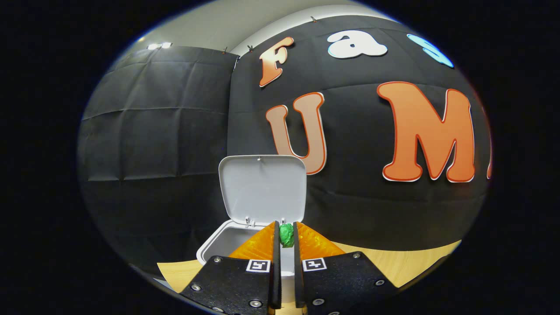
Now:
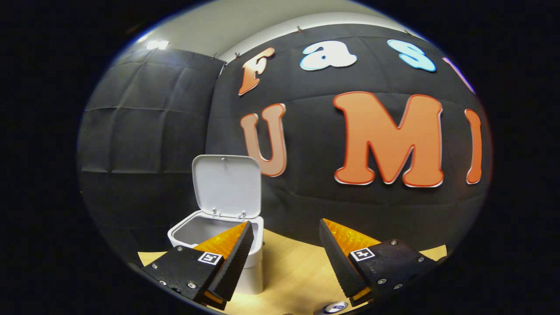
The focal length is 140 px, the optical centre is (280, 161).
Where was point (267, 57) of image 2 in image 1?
[286, 47]
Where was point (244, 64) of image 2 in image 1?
[261, 55]
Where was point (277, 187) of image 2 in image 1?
[313, 186]
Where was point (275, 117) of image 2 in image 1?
[312, 107]
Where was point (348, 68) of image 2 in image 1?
[382, 58]
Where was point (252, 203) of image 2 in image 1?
[294, 209]
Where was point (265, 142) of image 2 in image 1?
[298, 136]
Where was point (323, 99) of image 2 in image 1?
[363, 88]
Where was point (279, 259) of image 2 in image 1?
hidden
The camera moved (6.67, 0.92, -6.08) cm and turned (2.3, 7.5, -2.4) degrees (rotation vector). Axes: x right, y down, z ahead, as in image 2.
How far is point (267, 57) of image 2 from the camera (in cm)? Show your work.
In image 1: (286, 47)
Lens distortion: too large to triangulate
Depth ≈ 54.9 cm
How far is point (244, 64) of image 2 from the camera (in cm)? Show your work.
In image 1: (261, 55)
Lens distortion: too large to triangulate
Depth ≈ 65.2 cm
